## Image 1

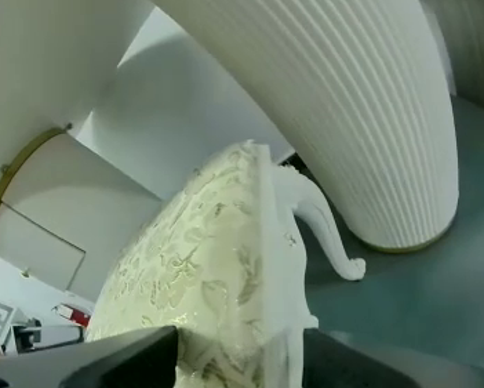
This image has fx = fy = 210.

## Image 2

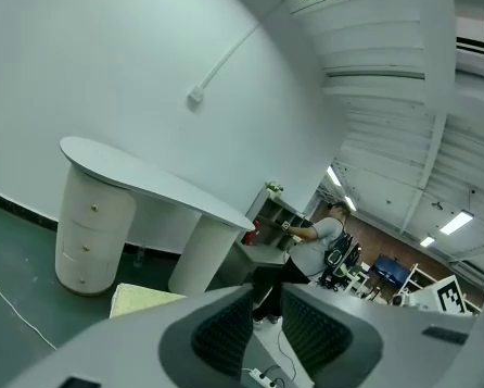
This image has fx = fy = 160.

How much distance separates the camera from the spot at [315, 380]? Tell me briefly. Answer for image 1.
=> Roughly 6.4 centimetres.
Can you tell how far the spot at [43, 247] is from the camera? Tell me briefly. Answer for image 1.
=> About 33.7 centimetres.
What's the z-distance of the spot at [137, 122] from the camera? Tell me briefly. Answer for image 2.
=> It's roughly 82.6 centimetres from the lens.
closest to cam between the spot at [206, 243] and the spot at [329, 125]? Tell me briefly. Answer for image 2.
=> The closer one is the spot at [206, 243].
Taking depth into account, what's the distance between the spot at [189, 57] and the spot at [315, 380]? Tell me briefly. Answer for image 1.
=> Around 79.8 centimetres, point to point.
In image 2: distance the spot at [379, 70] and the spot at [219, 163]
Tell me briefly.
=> About 166.5 centimetres.
